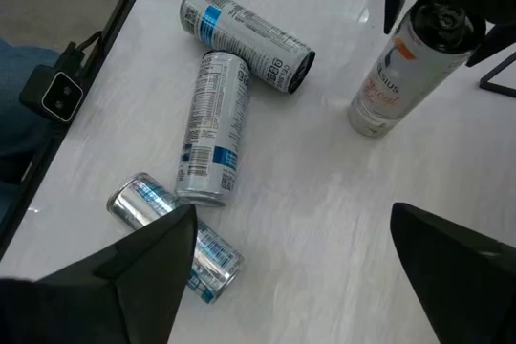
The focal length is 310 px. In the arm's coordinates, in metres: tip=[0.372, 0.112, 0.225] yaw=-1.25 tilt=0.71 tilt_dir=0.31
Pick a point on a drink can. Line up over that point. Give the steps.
Drink can: at (440, 33)
Spot straight below the gripper: (270, 264)
Error right in the image ≈ 0.117 m
Error up in the image ≈ 0.149 m
Image right, in the arm's axes = (cos(yaw), sin(yaw)) = (cos(-1.25), sin(-1.25)) = (0.315, -0.949)
Image up, in the arm's axes = (-sin(yaw), cos(yaw)) = (0.949, 0.315)
Move = error right · image right + error up · image up = 0.117 · (0.315, -0.949) + 0.149 · (0.949, 0.315) = (0.178, -0.064) m
Goal = tip + move = (0.372, 0.112) + (0.178, -0.064) = (0.550, 0.048) m
Distance to move = √(0.178² + (-0.064)²) = 0.189 m
Lined up to begin with (within 0.02 m)? 0.189 ≥ 0.02, so no
